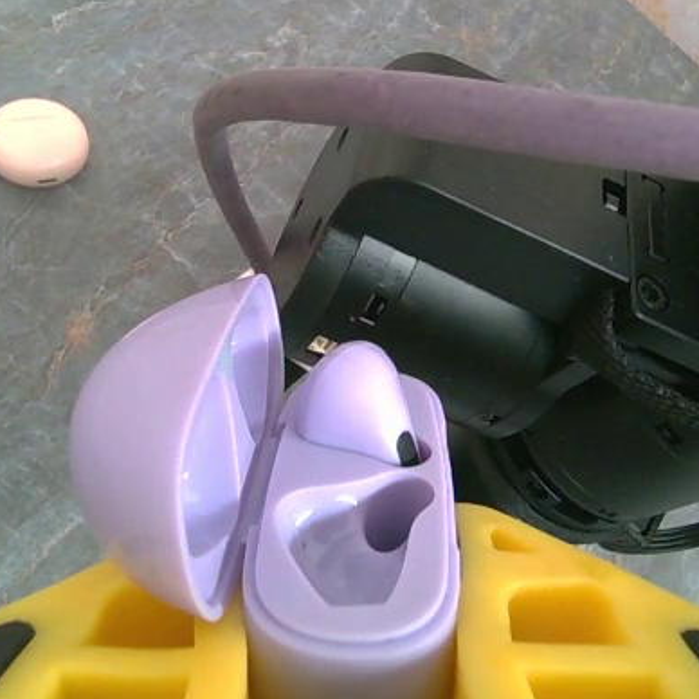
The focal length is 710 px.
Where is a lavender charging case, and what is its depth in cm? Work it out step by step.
Location: (206, 492)
Opposite edges: (80, 496), (451, 496)
Apparent size = 451 - 80 = 371 px
Real size ≈ 3.7 cm
Distance from the camera = focal length * real size / apparent size = 710 * 3.7 / 371 = 7.1 cm
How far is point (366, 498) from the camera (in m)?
0.076
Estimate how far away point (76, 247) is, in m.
0.347
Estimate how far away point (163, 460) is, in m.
0.061
